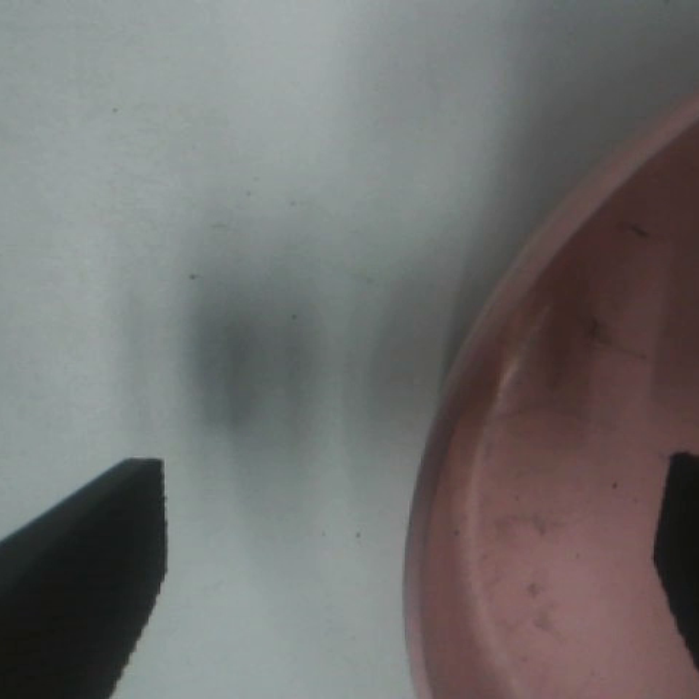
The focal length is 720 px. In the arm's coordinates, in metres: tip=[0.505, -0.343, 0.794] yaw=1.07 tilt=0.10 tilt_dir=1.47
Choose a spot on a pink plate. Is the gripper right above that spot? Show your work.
Pink plate: pixel (647, 366)
Going straight down, the gripper lands at: (393, 408)
Error right in the picture ≈ 0.053 m
Error up in the picture ≈ 0.012 m
Picture right, in the arm's axes = (cos(yaw), sin(yaw)) = (cos(1.07), sin(1.07)) = (0.480, 0.877)
Picture up, in the arm's axes = (-sin(yaw), cos(yaw)) = (-0.877, 0.480)
Move = error right * picture right + error up * picture up = 0.053 * (0.480, 0.877) + 0.012 * (-0.877, 0.480) = (0.015, 0.052) m
New position = tip + move = (0.505, -0.343) + (0.015, 0.052) = (0.520, -0.291) m
Distance to move = sqrt(0.015^2 + 0.052^2) = 0.054 m
Lined up (within 0.02 m)? 0.054 >= 0.02, so no
